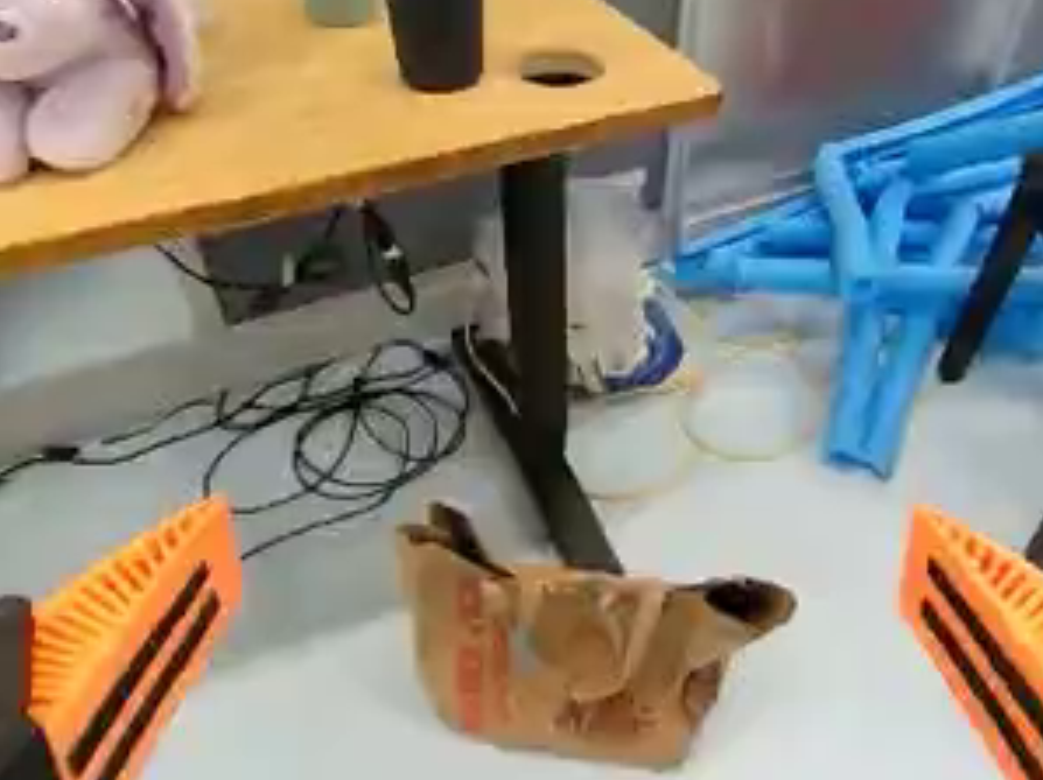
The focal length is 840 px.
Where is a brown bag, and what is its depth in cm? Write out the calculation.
Position in the image: (537, 655)
Opposite edges: (410, 609), (719, 684)
Apparent size = √((719 - 410)² + (684 - 609)²) = 318 px
Physical size ≈ 34.6 cm
Depth = focal length · physical size / apparent size = 840 · 34.6 / 318 = 91.4 cm
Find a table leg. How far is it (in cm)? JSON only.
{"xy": [523, 379], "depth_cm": 110.7}
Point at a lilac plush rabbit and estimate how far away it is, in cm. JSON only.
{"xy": [26, 26], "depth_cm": 50.2}
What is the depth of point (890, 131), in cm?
173.9
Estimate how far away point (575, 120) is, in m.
0.65
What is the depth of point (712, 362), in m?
1.49
